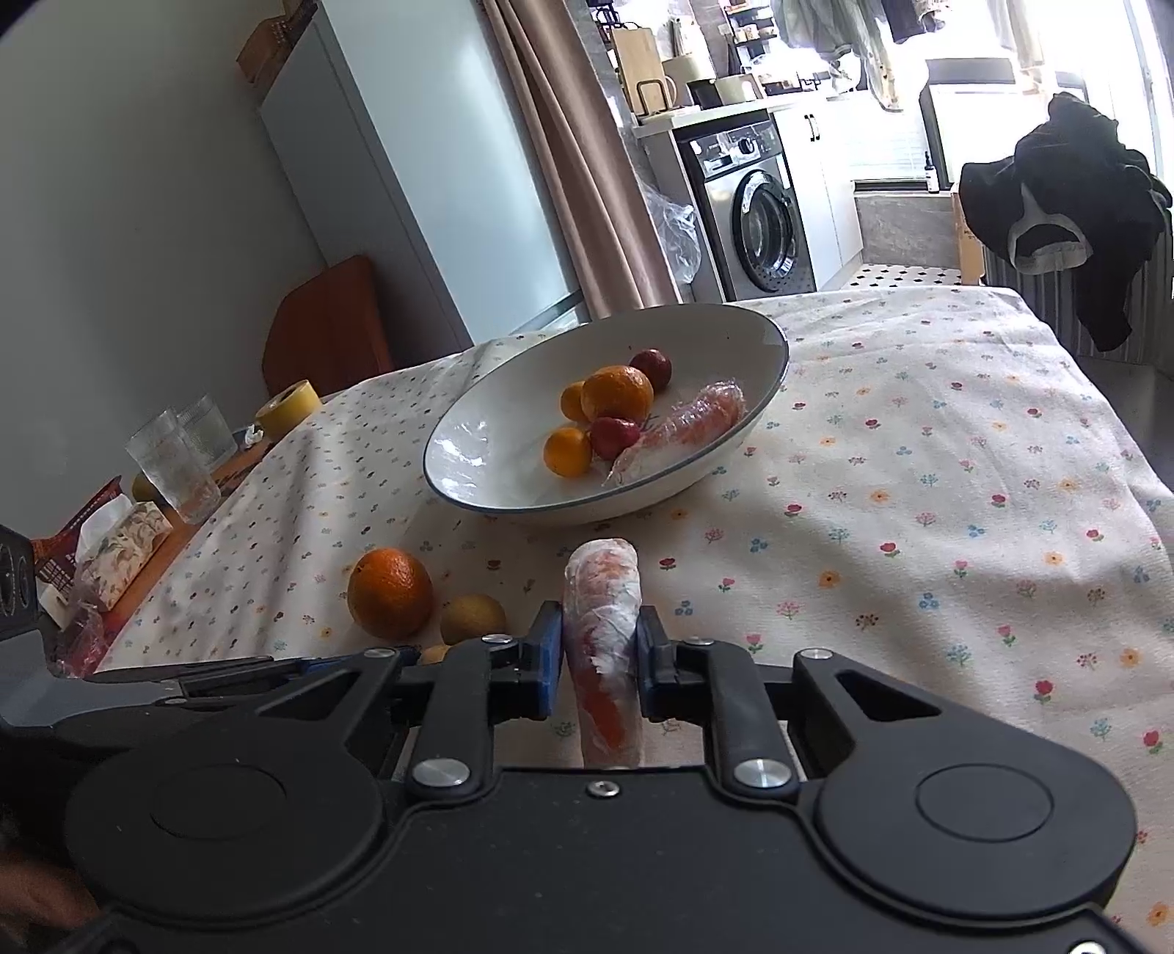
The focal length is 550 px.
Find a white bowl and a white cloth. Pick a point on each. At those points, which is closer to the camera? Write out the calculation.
White bowl: pixel (483, 455), depth ≈ 30.7 cm
White cloth: pixel (939, 508), depth ≈ 18.4 cm
Depths: 18.4 < 30.7
Closer: white cloth
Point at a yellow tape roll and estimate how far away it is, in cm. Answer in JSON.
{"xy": [299, 398], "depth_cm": 55.0}
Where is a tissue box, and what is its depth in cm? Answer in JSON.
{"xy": [144, 518], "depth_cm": 46.7}
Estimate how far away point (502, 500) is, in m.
0.275
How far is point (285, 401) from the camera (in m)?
0.543
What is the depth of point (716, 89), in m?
1.477
